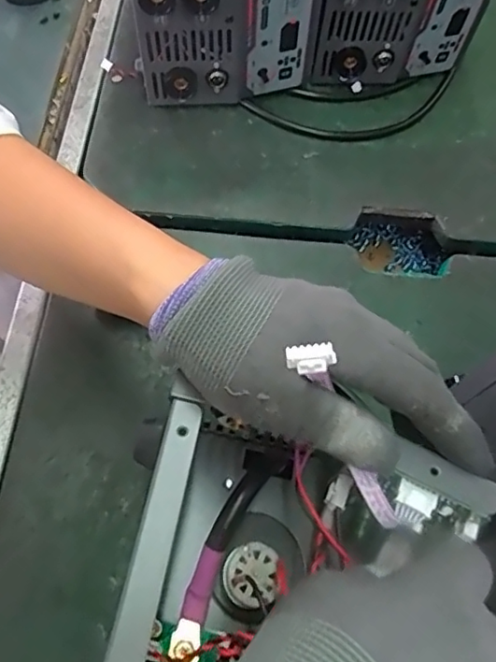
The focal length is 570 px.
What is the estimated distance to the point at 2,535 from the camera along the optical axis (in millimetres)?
391

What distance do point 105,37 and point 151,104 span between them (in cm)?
12.2

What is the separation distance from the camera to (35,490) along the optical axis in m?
0.404

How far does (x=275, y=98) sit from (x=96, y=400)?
356mm

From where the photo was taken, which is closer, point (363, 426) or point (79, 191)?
point (363, 426)

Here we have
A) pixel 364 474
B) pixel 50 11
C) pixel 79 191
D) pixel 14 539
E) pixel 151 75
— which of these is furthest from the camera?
pixel 50 11

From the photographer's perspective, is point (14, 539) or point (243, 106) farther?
point (243, 106)

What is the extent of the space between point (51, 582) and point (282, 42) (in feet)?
1.587

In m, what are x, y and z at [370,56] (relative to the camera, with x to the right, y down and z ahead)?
(0.128, -0.287, 0.571)

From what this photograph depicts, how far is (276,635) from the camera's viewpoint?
204 millimetres

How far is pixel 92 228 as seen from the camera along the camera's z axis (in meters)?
0.295

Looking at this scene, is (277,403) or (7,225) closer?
(277,403)

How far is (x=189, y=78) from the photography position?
0.528m

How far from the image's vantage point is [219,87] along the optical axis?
0.540 meters

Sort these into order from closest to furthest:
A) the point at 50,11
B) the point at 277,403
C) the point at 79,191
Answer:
the point at 277,403
the point at 79,191
the point at 50,11

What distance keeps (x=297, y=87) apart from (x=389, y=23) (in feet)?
0.355

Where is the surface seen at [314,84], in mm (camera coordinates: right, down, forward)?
(72, -266, 592)

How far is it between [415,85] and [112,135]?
338mm

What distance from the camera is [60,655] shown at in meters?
0.365

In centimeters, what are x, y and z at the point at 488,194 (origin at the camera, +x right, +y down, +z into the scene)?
(23.6, -13.4, 55.3)

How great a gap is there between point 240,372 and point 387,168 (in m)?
0.392

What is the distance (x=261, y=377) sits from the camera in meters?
0.243

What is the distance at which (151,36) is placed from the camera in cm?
48.3
